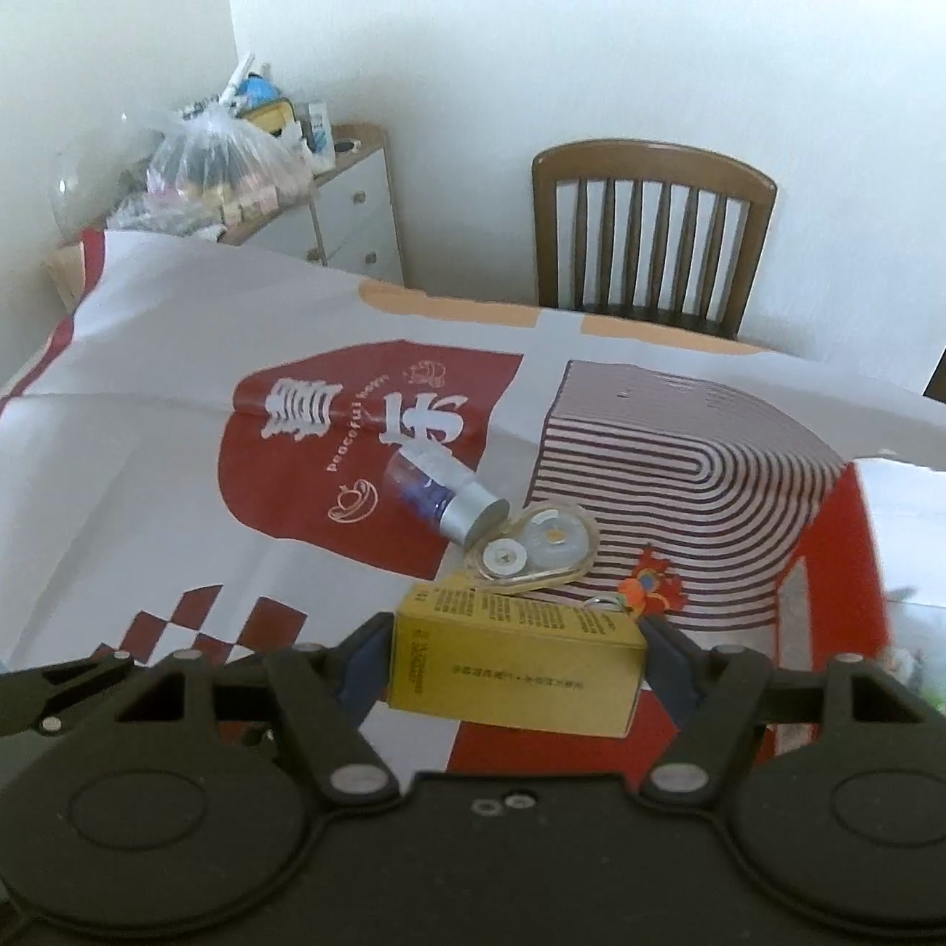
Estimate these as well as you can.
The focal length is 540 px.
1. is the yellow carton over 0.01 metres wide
yep
